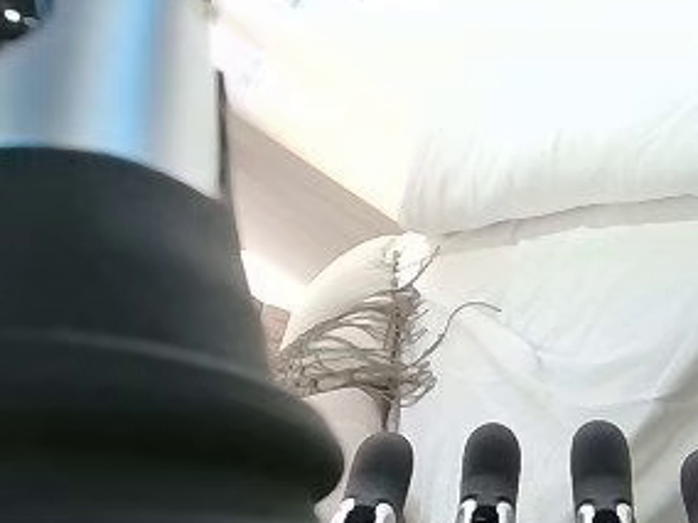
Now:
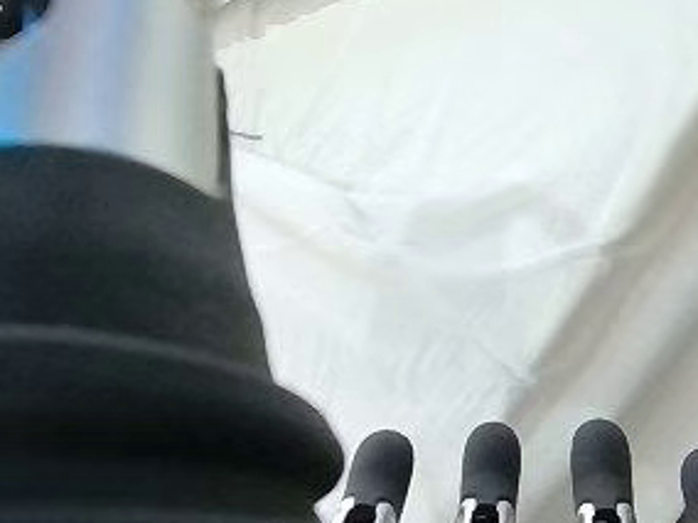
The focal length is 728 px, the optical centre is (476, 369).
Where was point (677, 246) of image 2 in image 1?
out of view
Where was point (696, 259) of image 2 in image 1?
out of view
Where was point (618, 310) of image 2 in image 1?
[668, 439]
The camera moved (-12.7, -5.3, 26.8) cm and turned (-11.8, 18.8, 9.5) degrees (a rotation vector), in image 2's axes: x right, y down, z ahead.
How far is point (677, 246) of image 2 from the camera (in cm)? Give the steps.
Same point in image 1: out of view, so can't triangulate
Estimated depth: about 39.1 cm
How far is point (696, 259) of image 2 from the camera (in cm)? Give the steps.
Same point in image 1: out of view, so can't triangulate
Estimated depth: about 39.8 cm
